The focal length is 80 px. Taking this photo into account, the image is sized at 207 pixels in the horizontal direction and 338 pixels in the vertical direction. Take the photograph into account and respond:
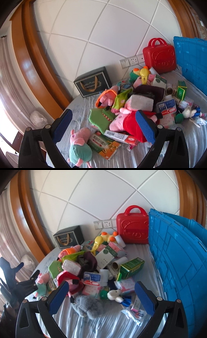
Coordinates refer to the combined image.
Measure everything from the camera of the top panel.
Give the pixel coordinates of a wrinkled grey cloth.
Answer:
(80, 103)

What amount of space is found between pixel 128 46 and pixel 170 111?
577mm

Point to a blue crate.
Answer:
(191, 67)

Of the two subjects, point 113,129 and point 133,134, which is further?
point 113,129

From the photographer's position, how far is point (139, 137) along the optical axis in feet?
0.60

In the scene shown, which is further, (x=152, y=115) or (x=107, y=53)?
(x=107, y=53)

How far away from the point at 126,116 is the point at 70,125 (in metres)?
0.39

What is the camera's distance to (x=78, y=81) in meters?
0.64

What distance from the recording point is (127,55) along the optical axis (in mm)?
624

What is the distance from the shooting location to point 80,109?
58.2 cm

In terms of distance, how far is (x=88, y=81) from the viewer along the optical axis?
2.057 ft

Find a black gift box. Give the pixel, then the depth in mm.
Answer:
[93,82], 632 mm

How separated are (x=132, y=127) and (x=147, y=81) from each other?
0.26m

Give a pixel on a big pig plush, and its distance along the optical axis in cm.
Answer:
[129,121], 23.5 cm

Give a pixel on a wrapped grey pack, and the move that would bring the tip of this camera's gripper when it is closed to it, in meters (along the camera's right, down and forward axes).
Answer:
(141, 102), offset (0.125, 0.012, 0.112)

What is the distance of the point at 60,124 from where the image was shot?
0.07m

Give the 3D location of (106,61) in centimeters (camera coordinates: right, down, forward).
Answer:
(2.2, -22.8, 66.3)

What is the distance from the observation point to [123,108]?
0.28m

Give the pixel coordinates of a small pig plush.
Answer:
(80, 146)

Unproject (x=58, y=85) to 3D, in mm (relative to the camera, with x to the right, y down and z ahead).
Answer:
(-453, -28, 711)

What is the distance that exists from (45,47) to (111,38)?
0.67 metres

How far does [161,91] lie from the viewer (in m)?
0.25

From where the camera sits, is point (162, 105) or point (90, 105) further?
point (90, 105)
